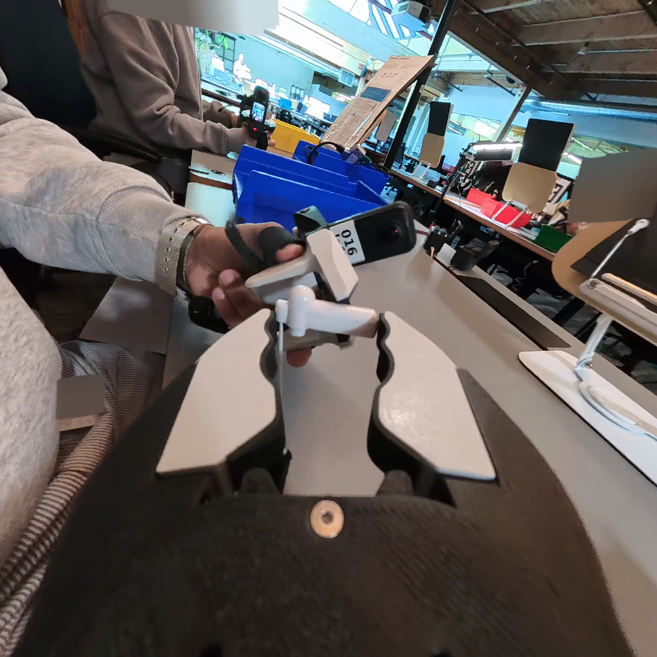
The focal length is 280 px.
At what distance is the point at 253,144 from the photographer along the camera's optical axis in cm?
87.3

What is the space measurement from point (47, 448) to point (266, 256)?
7.92 inches

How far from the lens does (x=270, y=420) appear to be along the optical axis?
73 mm

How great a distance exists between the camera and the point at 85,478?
0.702ft

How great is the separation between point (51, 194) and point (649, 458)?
0.666m

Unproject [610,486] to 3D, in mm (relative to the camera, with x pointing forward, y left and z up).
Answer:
(280, -286, -160)

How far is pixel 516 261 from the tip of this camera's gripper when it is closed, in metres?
2.131

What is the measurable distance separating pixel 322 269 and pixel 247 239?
0.300 ft

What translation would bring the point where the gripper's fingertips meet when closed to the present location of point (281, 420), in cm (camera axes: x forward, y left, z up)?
(-7.0, 1.3, -3.2)

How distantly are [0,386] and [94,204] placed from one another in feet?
0.477

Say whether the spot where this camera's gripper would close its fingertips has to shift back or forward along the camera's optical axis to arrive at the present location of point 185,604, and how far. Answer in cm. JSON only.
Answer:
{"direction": "back", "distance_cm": 10.5}

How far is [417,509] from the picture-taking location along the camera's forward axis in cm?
5.2

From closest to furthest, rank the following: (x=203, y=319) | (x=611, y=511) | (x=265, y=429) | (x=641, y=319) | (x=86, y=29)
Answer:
(x=265, y=429) → (x=203, y=319) → (x=611, y=511) → (x=641, y=319) → (x=86, y=29)

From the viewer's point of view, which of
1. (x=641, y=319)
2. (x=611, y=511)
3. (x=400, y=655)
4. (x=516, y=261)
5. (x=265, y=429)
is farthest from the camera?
(x=516, y=261)

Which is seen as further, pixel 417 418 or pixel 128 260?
pixel 128 260

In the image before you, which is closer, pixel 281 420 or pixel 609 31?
pixel 281 420

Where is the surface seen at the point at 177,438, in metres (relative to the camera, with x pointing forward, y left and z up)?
(0.068, 0.037, -0.027)

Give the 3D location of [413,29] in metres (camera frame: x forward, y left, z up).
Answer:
(4.692, -1.453, 5.082)

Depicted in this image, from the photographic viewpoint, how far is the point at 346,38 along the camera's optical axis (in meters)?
4.839

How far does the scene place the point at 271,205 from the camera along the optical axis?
1.511 feet

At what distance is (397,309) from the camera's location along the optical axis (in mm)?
443

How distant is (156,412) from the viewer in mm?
75

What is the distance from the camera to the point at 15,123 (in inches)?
8.85

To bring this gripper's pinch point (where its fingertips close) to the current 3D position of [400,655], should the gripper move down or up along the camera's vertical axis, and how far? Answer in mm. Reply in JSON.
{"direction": "down", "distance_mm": 51}

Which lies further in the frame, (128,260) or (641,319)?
(641,319)

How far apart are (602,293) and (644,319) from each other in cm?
4.8

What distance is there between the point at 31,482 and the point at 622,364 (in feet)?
10.230
